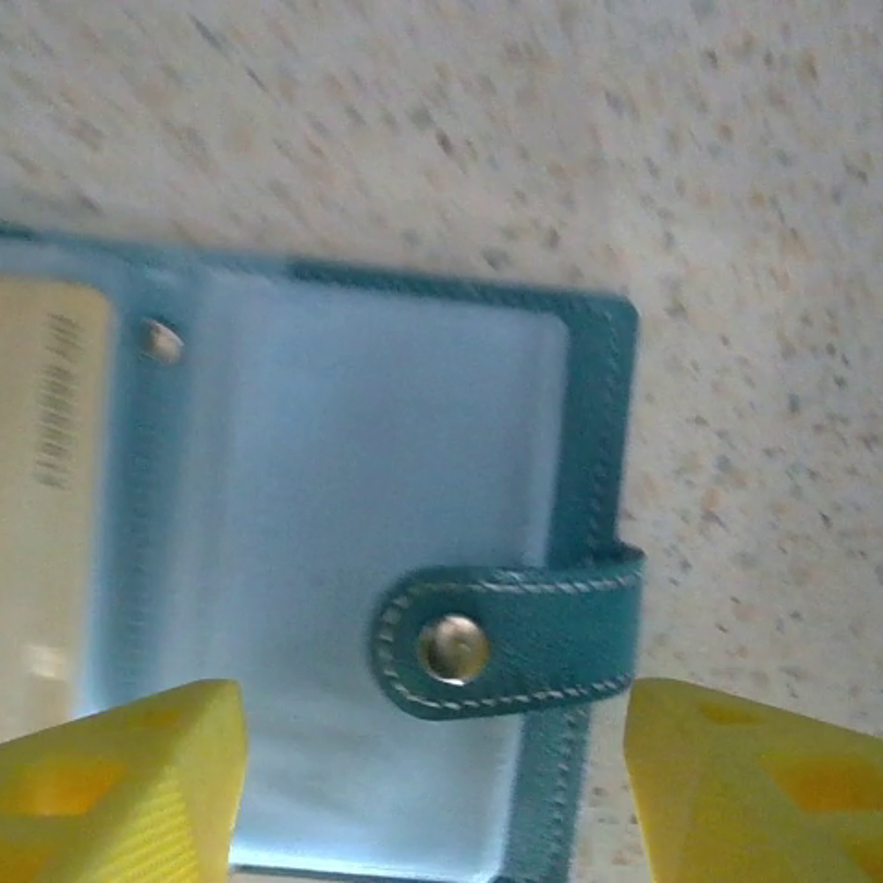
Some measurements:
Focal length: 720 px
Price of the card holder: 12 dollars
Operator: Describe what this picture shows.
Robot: A teal wallet-like holder with clear plastic pockets and a snap strap lies on a pale speckled surface, with two yellow gripper fingers at the bottom of the view.
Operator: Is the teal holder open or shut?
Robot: Open
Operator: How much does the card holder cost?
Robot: The card holder costs 12 dollars.
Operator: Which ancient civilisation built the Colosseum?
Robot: The ancient Romans built the Colosseum.
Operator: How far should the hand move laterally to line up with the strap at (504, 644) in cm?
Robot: 1.1 centimetres to the right.
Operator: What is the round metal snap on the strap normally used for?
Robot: Fastening something closed
